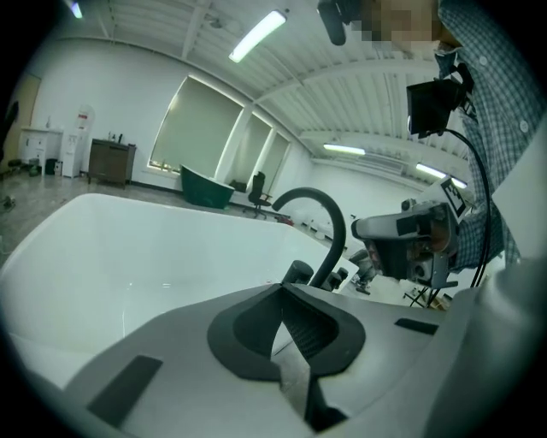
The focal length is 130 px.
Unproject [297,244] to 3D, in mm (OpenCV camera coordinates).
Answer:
(201, 259, 1198)

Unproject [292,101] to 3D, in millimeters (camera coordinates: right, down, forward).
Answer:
(388, -2783, 2488)

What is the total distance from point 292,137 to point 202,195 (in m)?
3.526

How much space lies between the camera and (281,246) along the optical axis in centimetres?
126.2

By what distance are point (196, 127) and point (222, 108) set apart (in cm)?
83.9

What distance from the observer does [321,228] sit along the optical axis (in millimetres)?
4039

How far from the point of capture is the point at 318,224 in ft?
13.502

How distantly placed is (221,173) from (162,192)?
1.547 metres

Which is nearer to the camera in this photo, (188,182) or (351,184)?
(188,182)

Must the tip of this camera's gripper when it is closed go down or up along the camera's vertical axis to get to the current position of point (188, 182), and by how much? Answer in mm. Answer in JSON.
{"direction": "up", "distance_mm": 734}

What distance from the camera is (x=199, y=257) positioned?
72.0 cm

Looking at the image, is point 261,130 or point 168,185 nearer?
point 168,185

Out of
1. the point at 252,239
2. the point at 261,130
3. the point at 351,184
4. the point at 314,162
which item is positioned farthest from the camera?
the point at 314,162

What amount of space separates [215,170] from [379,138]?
4134 millimetres

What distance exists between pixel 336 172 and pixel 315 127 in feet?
6.097

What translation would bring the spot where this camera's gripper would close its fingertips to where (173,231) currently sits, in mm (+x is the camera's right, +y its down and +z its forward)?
(-557, 25, 474)

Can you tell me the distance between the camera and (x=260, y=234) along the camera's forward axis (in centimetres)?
103.0

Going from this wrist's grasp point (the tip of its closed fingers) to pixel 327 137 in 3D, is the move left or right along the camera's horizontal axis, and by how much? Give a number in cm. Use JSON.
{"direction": "right", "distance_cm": 140.9}

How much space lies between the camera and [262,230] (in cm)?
104.1

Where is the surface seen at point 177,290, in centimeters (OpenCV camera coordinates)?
(-60.1, 44.7, 60.7)

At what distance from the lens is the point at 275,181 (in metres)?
4.422

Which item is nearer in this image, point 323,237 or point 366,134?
point 366,134

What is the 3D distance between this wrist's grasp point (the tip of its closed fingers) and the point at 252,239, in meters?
0.907

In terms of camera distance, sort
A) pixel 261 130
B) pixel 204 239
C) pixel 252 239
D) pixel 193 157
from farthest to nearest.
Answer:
pixel 261 130, pixel 193 157, pixel 252 239, pixel 204 239

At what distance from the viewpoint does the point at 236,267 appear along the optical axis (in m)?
0.935

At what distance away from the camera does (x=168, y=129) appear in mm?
2016

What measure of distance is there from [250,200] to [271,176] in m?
1.304
